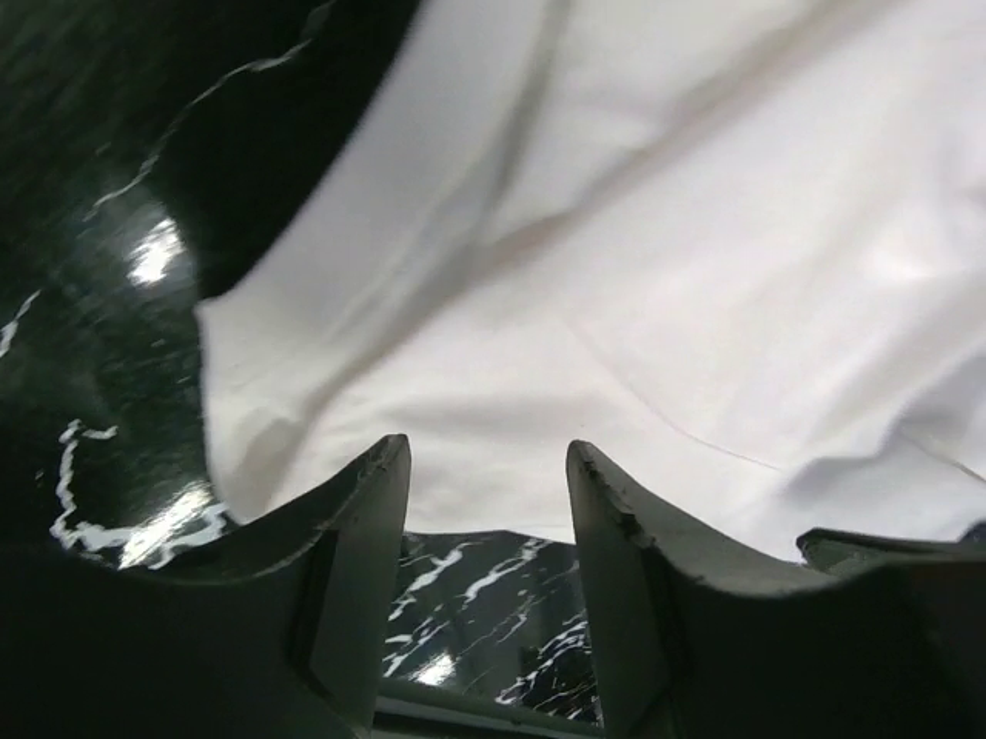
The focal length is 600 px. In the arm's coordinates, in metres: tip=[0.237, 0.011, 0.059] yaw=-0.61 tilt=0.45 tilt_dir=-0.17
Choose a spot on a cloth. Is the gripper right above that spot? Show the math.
Cloth: pixel (617, 231)
Going straight down, the gripper lands at: (435, 362)
Offset right in the image ≈ 0.055 m
Offset up in the image ≈ 0.033 m
Image right, in the arm's axes = (cos(yaw), sin(yaw)) = (cos(-0.61), sin(-0.61)) = (0.820, -0.573)
Image up, in the arm's axes = (-sin(yaw), cos(yaw)) = (0.573, 0.820)
Move = offset right × image right + offset up × image up = 0.055 × (0.820, -0.573) + 0.033 × (0.573, 0.820) = (0.064, -0.004) m
Target = tip + move = (0.237, 0.011) + (0.064, -0.004) = (0.301, 0.007) m
Length of the move = √(0.064² + (-0.004)²) = 0.064 m
Lined up (within 0.02 m)? 0.064 ≥ 0.02, so no
